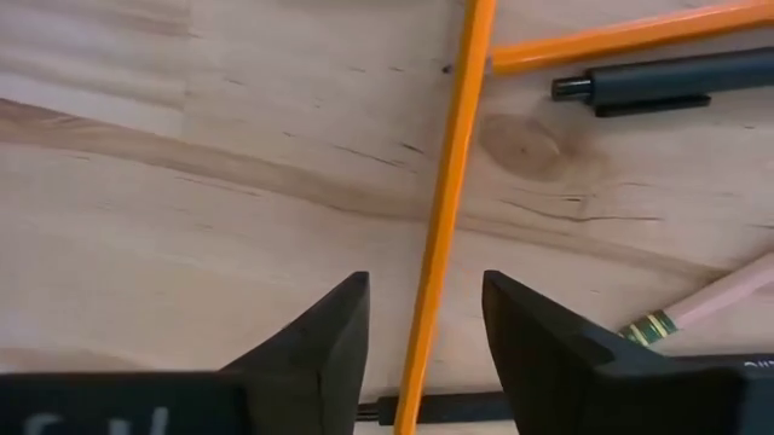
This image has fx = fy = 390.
Before grasping, in my camera's picture, do I need to go up or down to point straight at the pencil seen at column 452, row 175? up
How far must the arm move sideways so the gripper is aligned with the pencil seen at column 452, row 175, in mm? Roughly is fine. 6 millimeters to the right
How far ahead of your fingertips is the pencil seen at column 452, row 175, counting only the way the gripper faces, in mm? Roughly is fine. 16 millimeters
